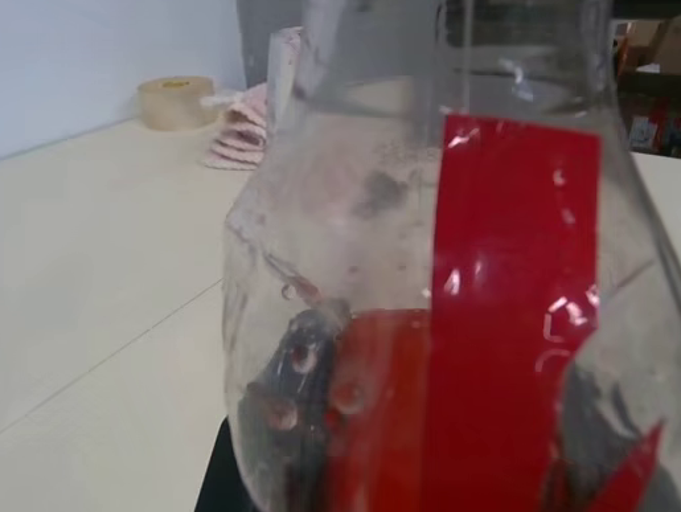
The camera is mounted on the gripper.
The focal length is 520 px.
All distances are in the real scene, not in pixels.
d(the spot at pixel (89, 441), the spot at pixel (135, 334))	4 in.
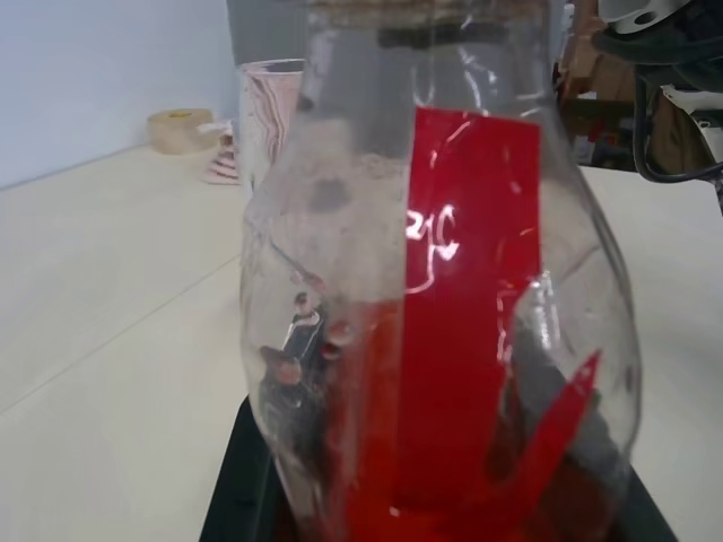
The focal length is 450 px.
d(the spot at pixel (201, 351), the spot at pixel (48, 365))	4 in.
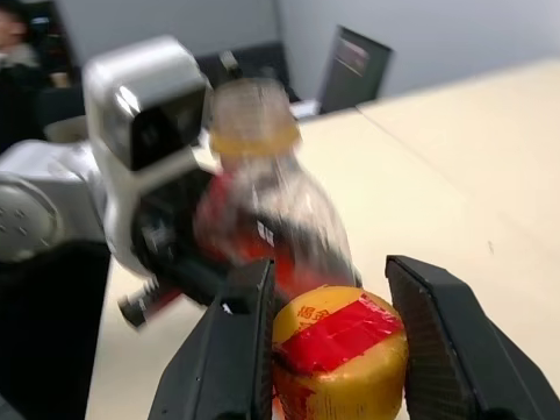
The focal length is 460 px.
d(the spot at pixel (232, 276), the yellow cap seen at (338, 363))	1 in.
